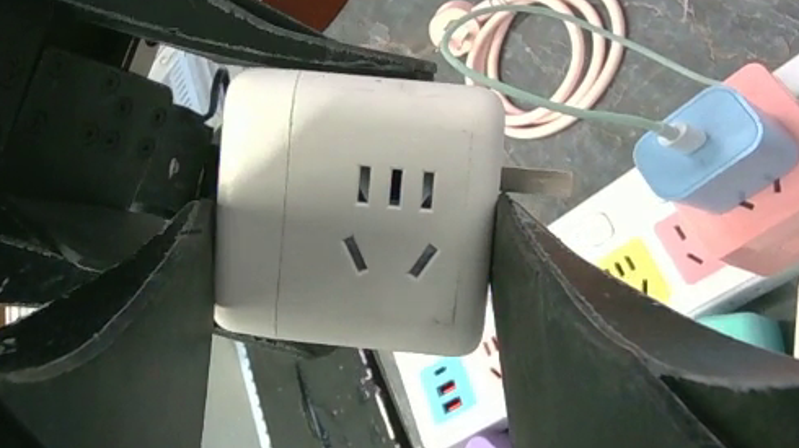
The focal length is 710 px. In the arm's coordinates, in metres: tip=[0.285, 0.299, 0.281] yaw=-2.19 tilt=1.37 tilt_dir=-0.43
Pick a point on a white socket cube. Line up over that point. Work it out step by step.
White socket cube: pixel (331, 149)
Going straight down, the gripper lands at: (359, 215)
Error right in the image ≈ 0.007 m, ignoring height (the point only appears left of the landing spot because of the viewpoint)
Error up in the image ≈ 0.009 m
Image right, in the arm's axes = (cos(yaw), sin(yaw)) = (cos(-2.19), sin(-2.19)) = (-0.580, -0.814)
Image up, in the arm's axes = (-sin(yaw), cos(yaw)) = (0.814, -0.580)
Move = error right × image right + error up × image up = 0.007 × (-0.580, -0.814) + 0.009 × (0.814, -0.580) = (0.003, -0.011) m
Goal = tip + move = (0.285, 0.299) + (0.003, -0.011) = (0.288, 0.288) m
Length of the move = √(0.003² + (-0.011)²) = 0.011 m
Lined up before the move (within 0.02 m)? 0.011 < 0.02, so yes
